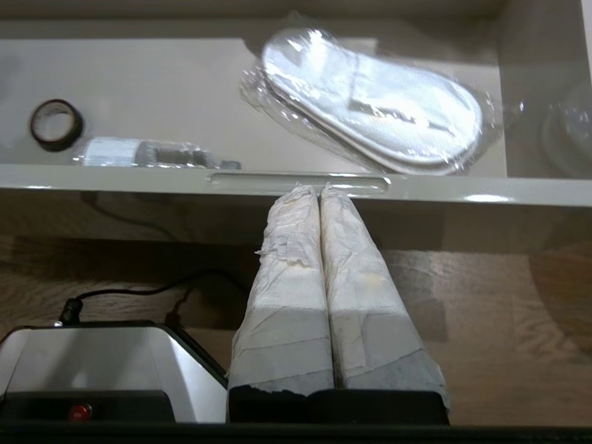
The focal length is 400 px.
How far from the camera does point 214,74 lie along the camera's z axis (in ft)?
1.68

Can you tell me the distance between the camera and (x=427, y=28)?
51.1 cm

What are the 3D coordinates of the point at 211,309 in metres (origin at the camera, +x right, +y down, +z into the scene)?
(-0.177, 0.183, 0.829)

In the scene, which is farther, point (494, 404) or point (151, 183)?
point (494, 404)

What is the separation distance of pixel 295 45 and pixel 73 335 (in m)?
0.51

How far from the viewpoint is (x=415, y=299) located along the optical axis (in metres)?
0.82

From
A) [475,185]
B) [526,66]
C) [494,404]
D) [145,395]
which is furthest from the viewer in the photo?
[494,404]

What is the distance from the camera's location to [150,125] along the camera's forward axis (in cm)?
50.0

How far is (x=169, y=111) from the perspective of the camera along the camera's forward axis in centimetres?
50.3

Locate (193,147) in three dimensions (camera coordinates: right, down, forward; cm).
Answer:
(-12.6, -9.3, 49.1)

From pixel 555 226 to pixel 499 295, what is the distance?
1.953 ft

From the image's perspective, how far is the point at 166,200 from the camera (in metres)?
0.28

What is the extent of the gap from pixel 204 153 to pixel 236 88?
10.8 centimetres

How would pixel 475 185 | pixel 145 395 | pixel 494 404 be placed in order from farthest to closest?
pixel 494 404, pixel 145 395, pixel 475 185

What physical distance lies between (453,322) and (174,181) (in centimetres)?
71.2

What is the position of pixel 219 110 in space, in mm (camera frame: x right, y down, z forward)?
(-97, -141, 502)

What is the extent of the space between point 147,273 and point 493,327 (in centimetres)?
72.2

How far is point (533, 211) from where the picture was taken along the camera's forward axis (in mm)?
262

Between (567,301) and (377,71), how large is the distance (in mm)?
670

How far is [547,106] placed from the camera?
394 mm

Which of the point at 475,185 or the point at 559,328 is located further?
the point at 559,328

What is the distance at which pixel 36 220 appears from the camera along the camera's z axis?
13.28 inches

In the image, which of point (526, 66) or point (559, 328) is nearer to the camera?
point (526, 66)
